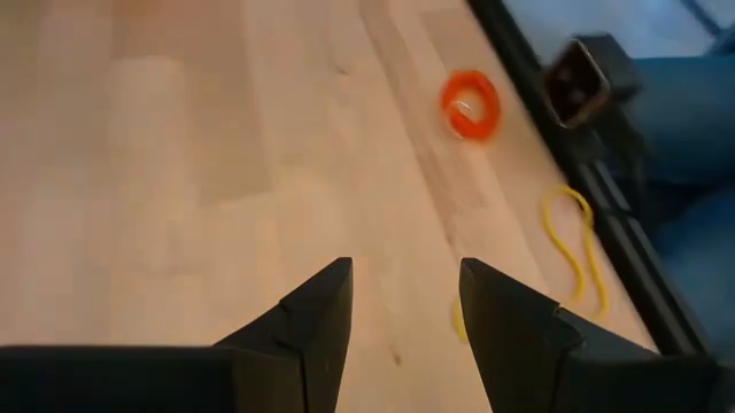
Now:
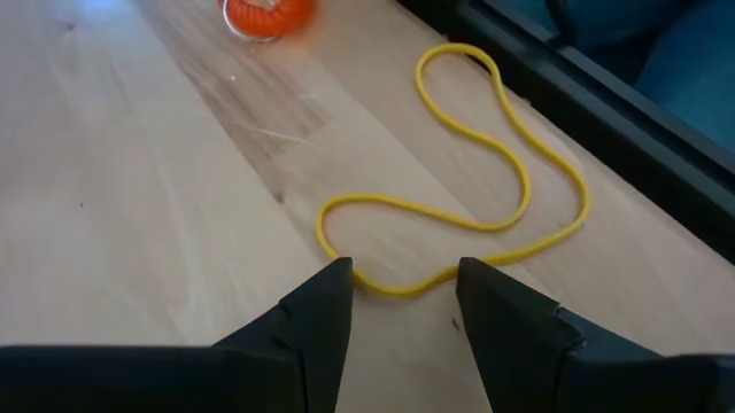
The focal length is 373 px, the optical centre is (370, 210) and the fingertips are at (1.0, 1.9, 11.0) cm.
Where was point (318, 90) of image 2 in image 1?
[485, 183]
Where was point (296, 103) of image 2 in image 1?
[471, 186]
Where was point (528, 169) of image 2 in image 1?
[585, 282]
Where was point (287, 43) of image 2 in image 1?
[474, 144]
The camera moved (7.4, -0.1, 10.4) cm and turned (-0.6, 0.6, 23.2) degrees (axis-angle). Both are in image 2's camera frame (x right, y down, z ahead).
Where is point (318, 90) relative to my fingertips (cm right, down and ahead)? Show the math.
Match in image 1: (485, 183)
Lens distortion: small
With the camera's turn undone = (485, 183) rotated by (0.6, -0.6, -23.2) degrees = (460, 137)
Parallax in x = 460 − 318 = 142 px
Pixels from centre = 460 − 370 = 90 px
Depth = (focal length × move right − pixels from centre × move ahead) / parallax = (373 × 7.4 − 90 × 10.4) / 142 = (2760.2 − 936) / 142 = 1824.2 / 142 = 12.8 cm
Right of the camera = (x − centre x) × depth / focal length = (318 − 370) × 12.8 / 373 = -1.8 cm
Down from the camera = (y − centre y) × depth / focal length = (90 − 210) × 12.8 / 373 = -4.1 cm
From the fingertips = (right, down, depth) − fingertips = (-1.8, -4.1, 12.8) − (1.0, 1.9, 11.0) = (-2.8, -6.0, 1.8) cm
Between the fingers? no
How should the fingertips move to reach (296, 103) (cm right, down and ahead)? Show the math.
Match in image 1: (471, 186)
Lens distortion: small
With the camera's turn undone = (471, 186) rotated by (0.6, -0.6, -23.2) degrees = (449, 145)
Parallax in x = 449 − 296 = 153 px
Pixels from centre = 449 − 370 = 79 px
Depth = (focal length × move right − pixels from centre × move ahead) / parallax = (373 × 7.4 − 79 × 10.4) / 153 = (2760.2 − 821.6) / 153 = 1938.6 / 153 = 12.7 cm
Right of the camera = (x − centre x) × depth / focal length = (296 − 370) × 12.7 / 373 = -2.5 cm
Down from the camera = (y − centre y) × depth / focal length = (103 − 210) × 12.7 / 373 = -3.6 cm
From the fingertips = (right, down, depth) − fingertips = (-2.5, -3.6, 12.7) − (1.0, 1.9, 11.0) = (-3.5, -5.5, 1.7) cm
Between the fingers? no
